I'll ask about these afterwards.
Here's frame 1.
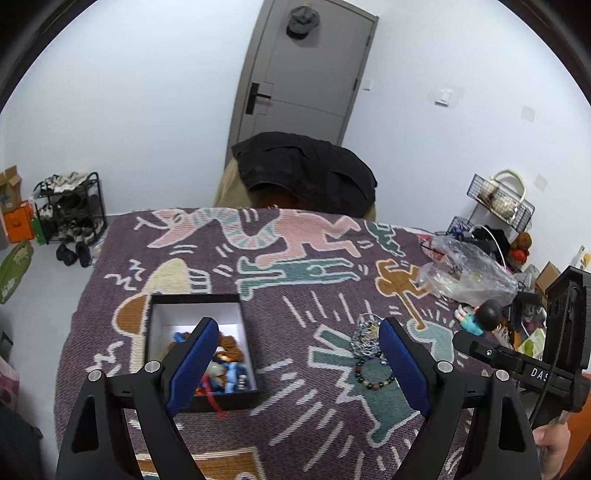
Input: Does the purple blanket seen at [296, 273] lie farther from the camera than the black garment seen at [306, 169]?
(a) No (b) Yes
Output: a
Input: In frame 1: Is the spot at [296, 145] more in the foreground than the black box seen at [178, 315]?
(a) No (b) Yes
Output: a
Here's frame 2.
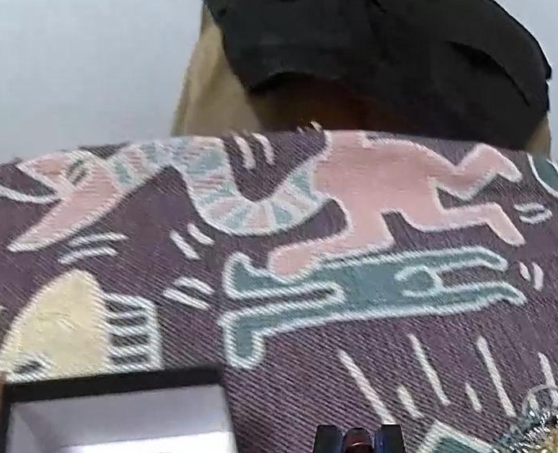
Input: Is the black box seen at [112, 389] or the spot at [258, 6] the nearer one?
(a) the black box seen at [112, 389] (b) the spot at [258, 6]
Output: a
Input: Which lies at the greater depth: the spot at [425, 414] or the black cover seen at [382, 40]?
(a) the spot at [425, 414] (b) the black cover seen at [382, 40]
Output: b
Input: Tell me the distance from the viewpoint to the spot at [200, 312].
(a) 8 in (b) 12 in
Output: b
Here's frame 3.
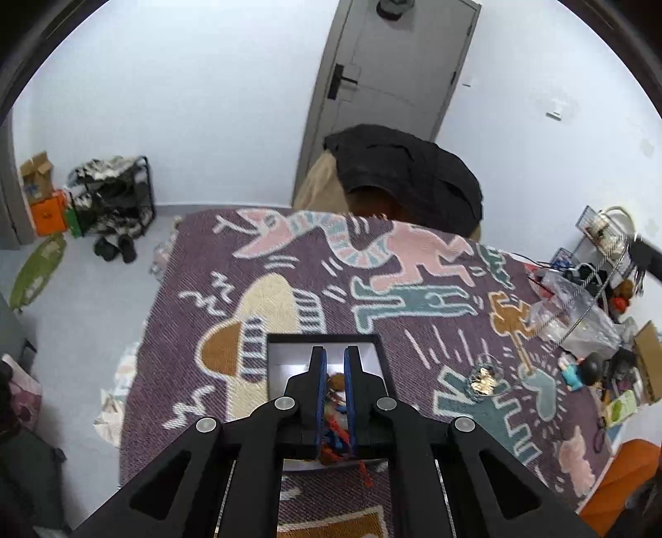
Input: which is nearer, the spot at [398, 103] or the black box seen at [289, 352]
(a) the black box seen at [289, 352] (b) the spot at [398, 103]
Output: a
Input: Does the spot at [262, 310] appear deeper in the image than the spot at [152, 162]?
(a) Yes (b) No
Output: b
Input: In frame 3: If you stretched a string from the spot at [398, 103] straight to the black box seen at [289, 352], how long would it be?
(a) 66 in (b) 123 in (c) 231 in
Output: a
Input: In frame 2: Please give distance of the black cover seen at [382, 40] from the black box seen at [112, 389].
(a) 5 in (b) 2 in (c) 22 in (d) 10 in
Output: c
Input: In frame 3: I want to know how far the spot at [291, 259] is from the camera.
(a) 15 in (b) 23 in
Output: a
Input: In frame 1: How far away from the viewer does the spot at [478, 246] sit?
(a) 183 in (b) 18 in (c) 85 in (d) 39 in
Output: b
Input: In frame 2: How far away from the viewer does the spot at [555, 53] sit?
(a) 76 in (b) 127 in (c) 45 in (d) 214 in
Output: c
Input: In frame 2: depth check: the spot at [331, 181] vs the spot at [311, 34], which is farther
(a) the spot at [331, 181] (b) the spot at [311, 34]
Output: b
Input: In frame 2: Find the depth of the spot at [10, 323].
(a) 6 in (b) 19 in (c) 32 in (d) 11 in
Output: d
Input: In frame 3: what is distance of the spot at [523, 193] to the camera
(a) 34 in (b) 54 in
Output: a
